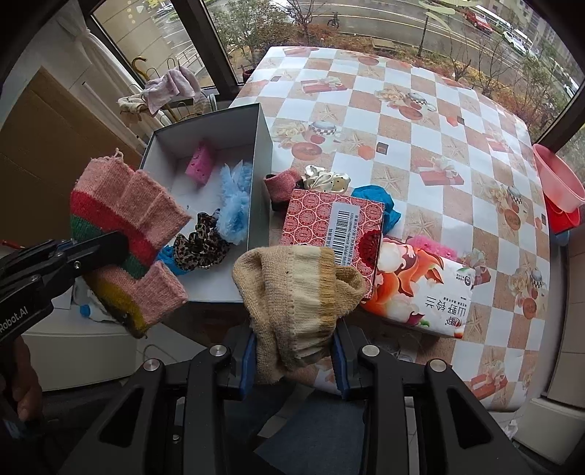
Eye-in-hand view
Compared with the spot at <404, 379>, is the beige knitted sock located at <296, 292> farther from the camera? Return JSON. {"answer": true}
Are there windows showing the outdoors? Yes, along the top.
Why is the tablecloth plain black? It isn't; it's a light checkered pattern with starfish.
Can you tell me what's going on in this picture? Black robotic grippers hold knitted items, one striped and one beige, over a table with a checkered, starfish-patterned cloth, patterned boxes and an open bin of soft items.
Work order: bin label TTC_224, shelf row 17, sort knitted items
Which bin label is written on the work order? The bin label on the work order is TTC_224.
